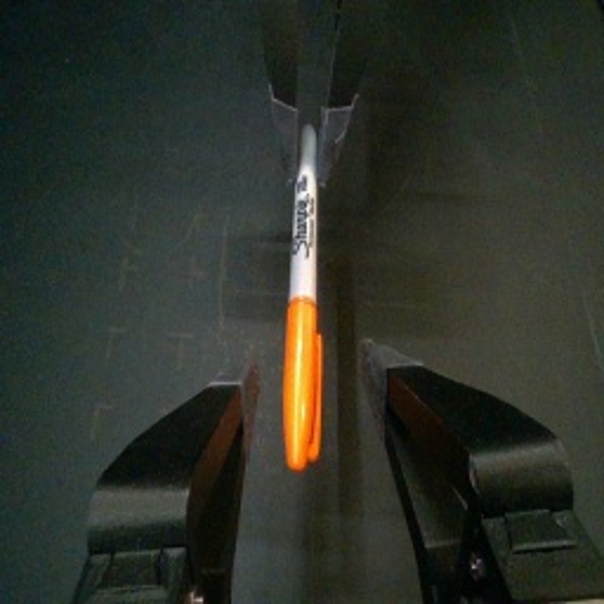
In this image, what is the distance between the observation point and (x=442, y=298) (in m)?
0.276

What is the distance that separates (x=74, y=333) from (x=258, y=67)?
0.768 ft

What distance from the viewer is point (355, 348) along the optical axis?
0.261 metres

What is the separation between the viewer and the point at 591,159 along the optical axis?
327mm

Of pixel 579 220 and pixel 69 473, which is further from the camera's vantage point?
pixel 579 220

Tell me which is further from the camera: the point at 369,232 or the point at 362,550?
the point at 369,232

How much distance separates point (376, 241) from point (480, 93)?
169 millimetres

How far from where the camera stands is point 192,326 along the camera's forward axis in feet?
0.852

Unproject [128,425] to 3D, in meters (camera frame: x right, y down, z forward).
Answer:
(-0.112, 0.058, 0.237)

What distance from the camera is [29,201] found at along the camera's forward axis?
287mm

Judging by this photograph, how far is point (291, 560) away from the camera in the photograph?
0.712 feet

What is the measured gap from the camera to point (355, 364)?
25.7cm

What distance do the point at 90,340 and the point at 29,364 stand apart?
0.040m

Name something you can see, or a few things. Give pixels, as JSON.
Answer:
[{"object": "pale grey barrel", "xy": [305, 225]}, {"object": "cap", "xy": [296, 390]}]

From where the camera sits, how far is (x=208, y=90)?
33.2cm

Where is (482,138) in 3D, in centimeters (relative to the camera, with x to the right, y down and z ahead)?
(16.2, -11.3, 32.9)

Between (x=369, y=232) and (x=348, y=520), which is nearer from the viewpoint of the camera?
(x=348, y=520)

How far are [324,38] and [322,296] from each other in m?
0.210
